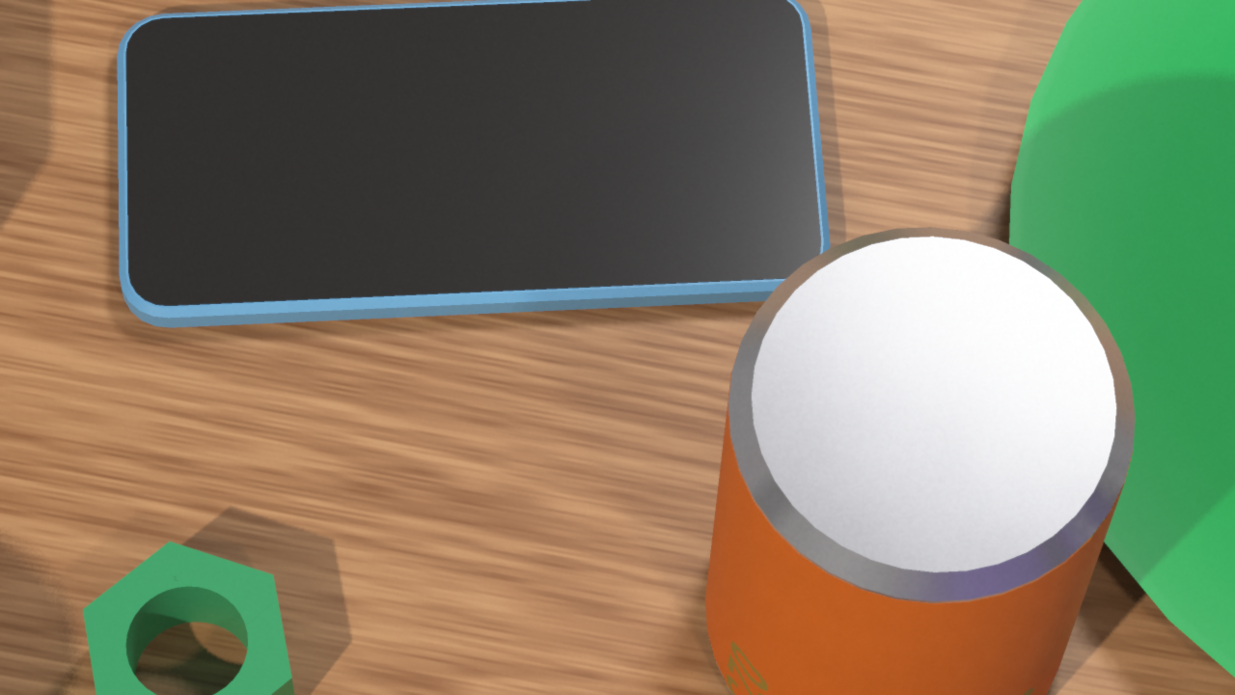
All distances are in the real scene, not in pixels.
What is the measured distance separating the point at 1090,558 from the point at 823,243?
13.5 centimetres

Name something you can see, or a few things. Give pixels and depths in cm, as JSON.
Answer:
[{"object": "phone", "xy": [465, 158], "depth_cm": 86.8}]

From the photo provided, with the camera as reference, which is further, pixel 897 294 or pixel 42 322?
pixel 42 322

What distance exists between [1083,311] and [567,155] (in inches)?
6.31

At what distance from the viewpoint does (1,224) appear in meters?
0.868

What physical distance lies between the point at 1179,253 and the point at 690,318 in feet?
0.342

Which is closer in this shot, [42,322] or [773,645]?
[773,645]

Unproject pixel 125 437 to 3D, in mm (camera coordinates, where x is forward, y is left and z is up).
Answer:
(849, 102, -19)

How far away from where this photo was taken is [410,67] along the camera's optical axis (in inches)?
34.51

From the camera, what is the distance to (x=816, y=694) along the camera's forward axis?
2.569ft

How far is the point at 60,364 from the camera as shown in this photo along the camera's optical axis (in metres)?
0.855

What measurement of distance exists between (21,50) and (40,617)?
0.131m

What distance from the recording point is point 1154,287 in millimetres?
856

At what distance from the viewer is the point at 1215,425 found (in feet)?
2.774

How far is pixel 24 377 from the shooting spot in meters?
0.854

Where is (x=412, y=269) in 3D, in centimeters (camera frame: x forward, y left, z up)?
(85.7, 4.3, 1.6)

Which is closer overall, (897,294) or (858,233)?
(897,294)

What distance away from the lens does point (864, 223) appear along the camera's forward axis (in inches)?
34.36
